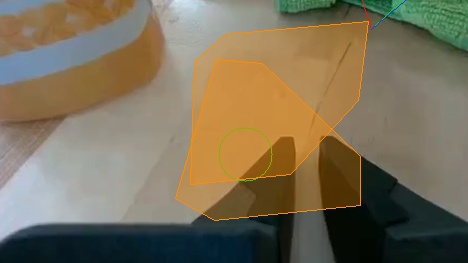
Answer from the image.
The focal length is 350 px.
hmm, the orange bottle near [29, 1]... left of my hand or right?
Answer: left
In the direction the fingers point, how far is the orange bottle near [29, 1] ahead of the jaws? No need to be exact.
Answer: 2 centimetres
